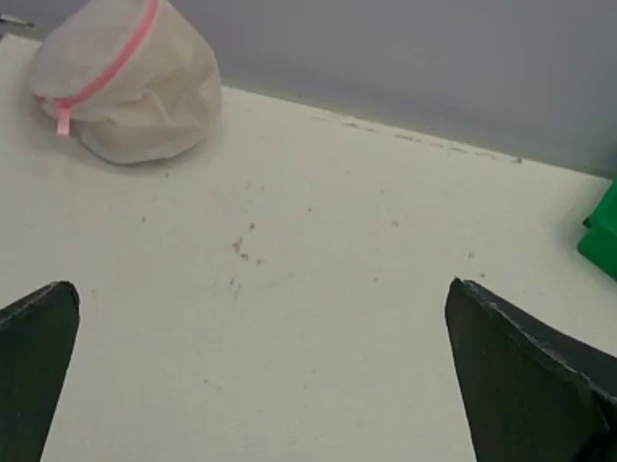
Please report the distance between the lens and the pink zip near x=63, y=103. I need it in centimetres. 57.8 centimetres
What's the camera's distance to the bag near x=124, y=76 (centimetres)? 56.3 centimetres
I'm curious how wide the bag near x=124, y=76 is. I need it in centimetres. 17.4 centimetres
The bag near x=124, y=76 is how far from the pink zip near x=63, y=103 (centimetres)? 6.7 centimetres
